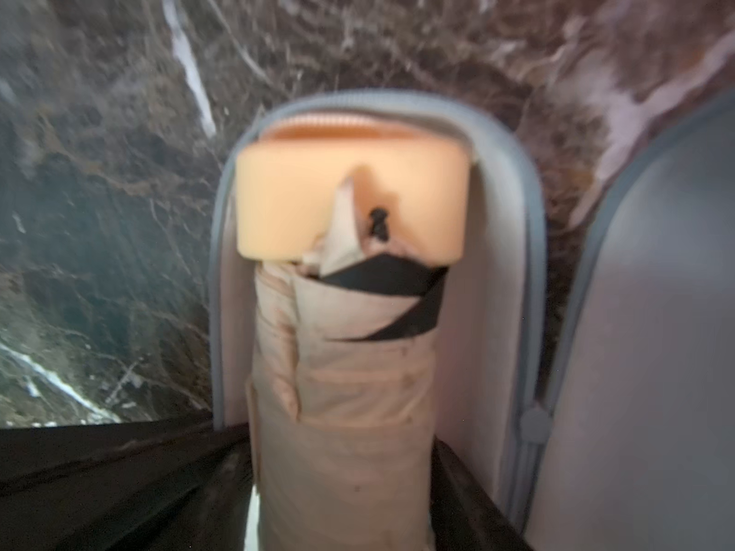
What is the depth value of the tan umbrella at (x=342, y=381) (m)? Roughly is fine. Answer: It's about 0.06 m away.
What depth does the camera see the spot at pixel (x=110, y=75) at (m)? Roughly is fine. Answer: Close to 0.10 m.
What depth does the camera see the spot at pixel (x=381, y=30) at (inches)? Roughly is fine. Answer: Depth: 3 in.
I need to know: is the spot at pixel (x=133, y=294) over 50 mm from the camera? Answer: Yes.
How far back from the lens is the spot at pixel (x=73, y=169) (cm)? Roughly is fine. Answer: It's 11 cm away.
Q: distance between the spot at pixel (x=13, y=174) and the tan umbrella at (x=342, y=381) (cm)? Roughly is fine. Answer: Close to 17 cm.
